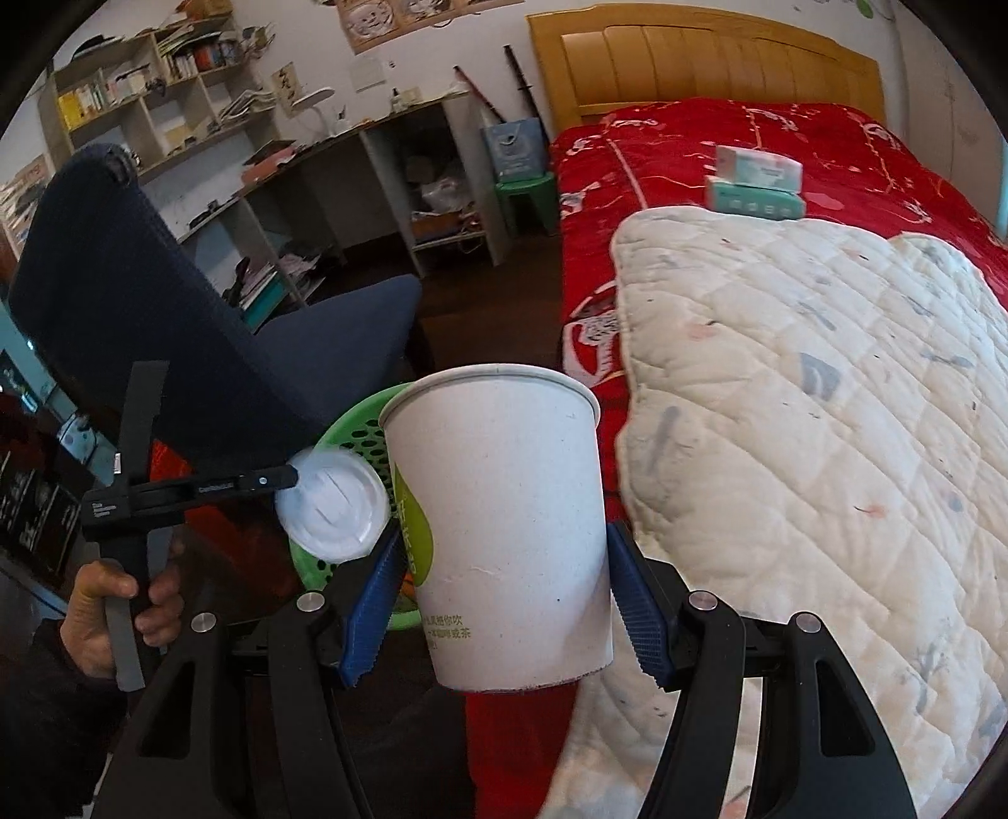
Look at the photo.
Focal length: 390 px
Measured from the camera, the closer of the green basket and the lid at (323, 499) is the lid.
Width-wise, the paper cup at (491, 447) comes in at 53 mm.
The distance from the paper cup at (491, 447) to the green basket at (358, 430) is 394 mm.
